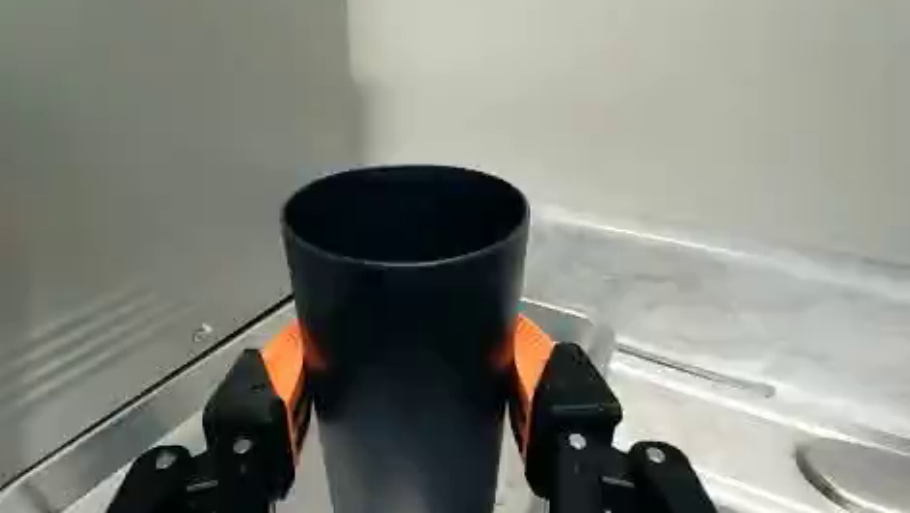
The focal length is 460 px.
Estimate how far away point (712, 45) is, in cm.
30.8
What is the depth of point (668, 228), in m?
0.352
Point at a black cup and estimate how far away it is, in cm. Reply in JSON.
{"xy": [407, 243], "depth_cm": 17.3}
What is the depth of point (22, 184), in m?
0.199
